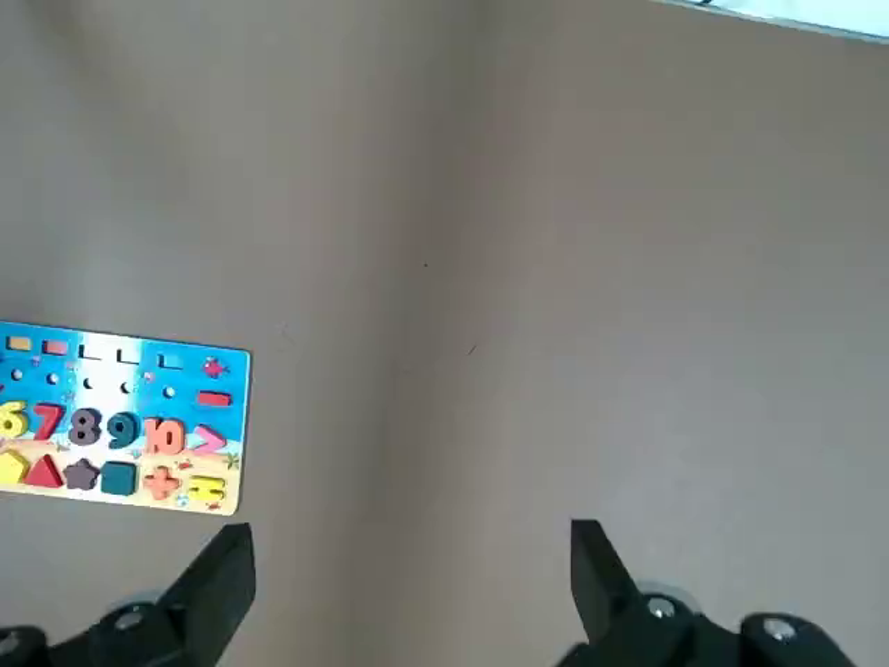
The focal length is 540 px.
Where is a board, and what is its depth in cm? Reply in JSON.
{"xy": [125, 420], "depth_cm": 55.8}
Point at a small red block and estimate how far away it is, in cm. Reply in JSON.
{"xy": [45, 475], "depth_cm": 56.4}
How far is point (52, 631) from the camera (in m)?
0.584
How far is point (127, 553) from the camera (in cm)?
57.9
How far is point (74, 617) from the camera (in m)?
0.584
